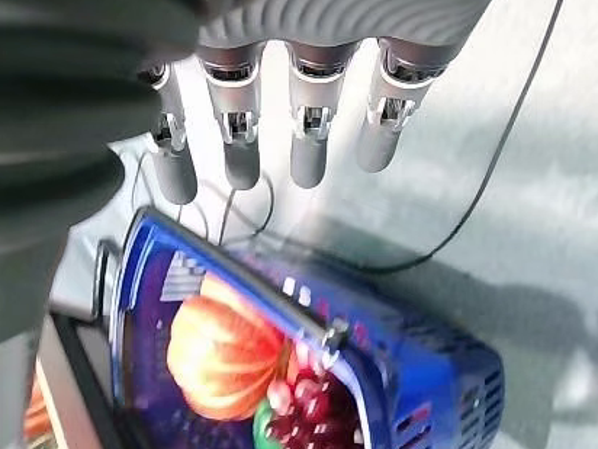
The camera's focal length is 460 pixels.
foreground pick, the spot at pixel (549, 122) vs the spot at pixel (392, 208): the spot at pixel (549, 122)
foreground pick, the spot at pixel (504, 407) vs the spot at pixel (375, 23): the spot at pixel (375, 23)
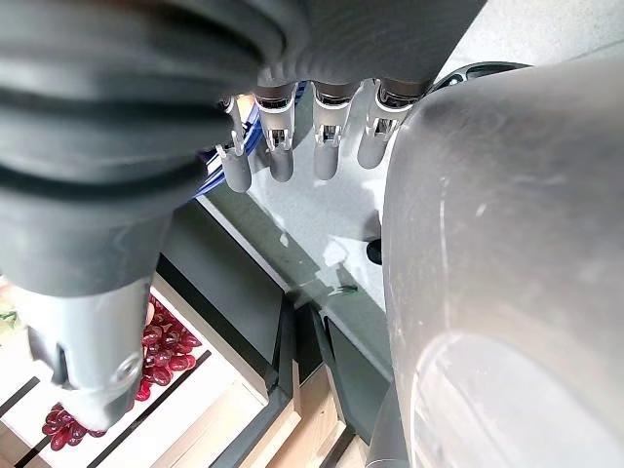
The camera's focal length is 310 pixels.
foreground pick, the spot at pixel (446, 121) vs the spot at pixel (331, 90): the spot at pixel (446, 121)
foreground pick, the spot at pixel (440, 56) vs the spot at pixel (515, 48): the spot at pixel (440, 56)
